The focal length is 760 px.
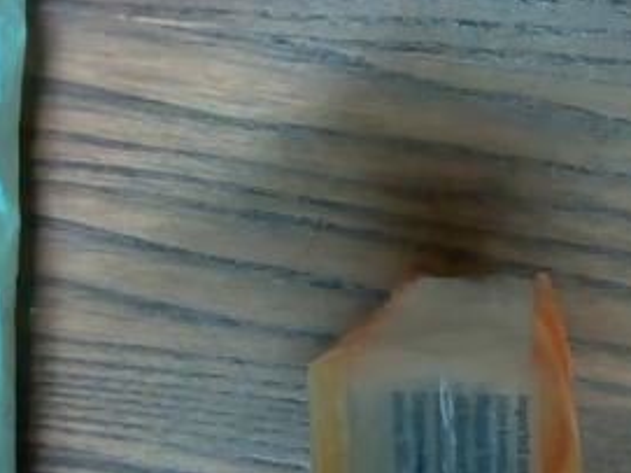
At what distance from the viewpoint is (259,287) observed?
12.9 cm

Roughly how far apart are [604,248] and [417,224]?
31 millimetres

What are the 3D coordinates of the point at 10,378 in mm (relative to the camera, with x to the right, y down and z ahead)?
(-47, 23, 128)

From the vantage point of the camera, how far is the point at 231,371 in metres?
0.131

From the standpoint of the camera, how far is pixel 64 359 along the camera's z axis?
0.136 metres

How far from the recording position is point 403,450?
0.070 m

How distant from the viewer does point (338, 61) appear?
0.401 feet

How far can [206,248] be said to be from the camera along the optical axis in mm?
129

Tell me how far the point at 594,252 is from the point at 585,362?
0.062 ft

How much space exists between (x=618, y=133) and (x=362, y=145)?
0.041m

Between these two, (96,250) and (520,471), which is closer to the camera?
(520,471)

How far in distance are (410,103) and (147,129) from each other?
0.042 m

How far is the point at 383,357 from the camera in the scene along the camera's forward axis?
0.237 ft

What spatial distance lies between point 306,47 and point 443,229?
0.116ft

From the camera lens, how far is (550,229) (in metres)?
0.119

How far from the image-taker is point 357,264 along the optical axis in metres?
0.125

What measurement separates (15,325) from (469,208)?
77mm

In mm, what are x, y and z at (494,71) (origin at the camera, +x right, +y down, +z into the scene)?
(28, -26, 118)

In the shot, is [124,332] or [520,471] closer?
[520,471]

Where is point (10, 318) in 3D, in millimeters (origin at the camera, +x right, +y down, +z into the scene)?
(-46, 13, 127)
